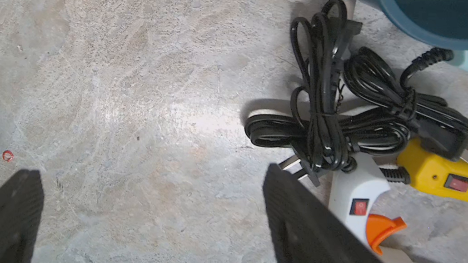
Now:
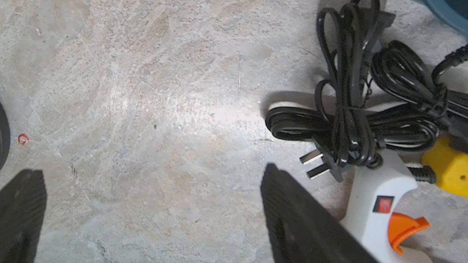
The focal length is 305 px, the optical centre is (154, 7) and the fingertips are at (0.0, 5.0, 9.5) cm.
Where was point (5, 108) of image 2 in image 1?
out of view
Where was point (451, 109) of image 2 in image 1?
[419, 111]
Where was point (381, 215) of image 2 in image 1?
[358, 217]
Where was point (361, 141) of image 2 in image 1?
[334, 147]
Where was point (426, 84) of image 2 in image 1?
[394, 88]
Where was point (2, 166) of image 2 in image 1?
out of view
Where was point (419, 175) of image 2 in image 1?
[394, 176]
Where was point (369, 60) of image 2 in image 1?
[340, 67]
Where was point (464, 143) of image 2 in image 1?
[433, 144]
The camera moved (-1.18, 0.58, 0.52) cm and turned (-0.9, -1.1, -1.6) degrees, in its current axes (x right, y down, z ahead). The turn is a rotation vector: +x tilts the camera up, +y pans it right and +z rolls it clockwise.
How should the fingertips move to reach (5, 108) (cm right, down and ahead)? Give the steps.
In image 1: out of view, so can't triangulate
Estimated depth ≈ 24.6 cm
Right of the camera ≈ -12.0 cm
Down from the camera ≈ 7.6 cm
From the fingertips = (right, down, depth) - fingertips = (-12.0, 7.6, 24.6) - (0.0, 5.0, 9.5) = (-12.0, 2.6, 15.1) cm
Is that point where the fingertips would close? no
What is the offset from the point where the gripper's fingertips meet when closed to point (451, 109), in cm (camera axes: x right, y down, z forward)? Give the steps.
In image 1: (419, 111)
Lens distortion: small
Corrected for the turn = (419, 111) rotated by (0.9, 1.1, 1.6) degrees = (425, 115)
Shift in x = 425 - 451 = -26 px
Pixels from centre = 425 - 154 = 271 px
Depth = (focal length · move right - pixels from centre · move ahead) / shift = (305 · (-1.18) - 271 · 0.52) / (-26) = (-359.9 - 140.92) / (-26) = -500.82 / (-26) = 19.3 cm
Right of the camera ≈ 18.9 cm
Down from the camera ≈ 6.0 cm
From the fingertips = (right, down, depth) - fingertips = (18.9, 6.0, 19.3) - (0.0, 5.0, 9.5) = (18.9, 1.0, 9.8) cm
Is that point where the fingertips would close? no
